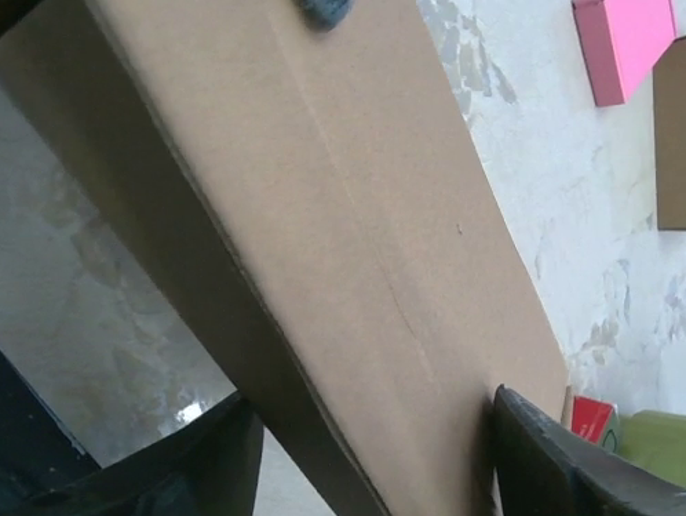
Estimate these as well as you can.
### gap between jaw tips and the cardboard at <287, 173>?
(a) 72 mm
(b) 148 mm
(a)

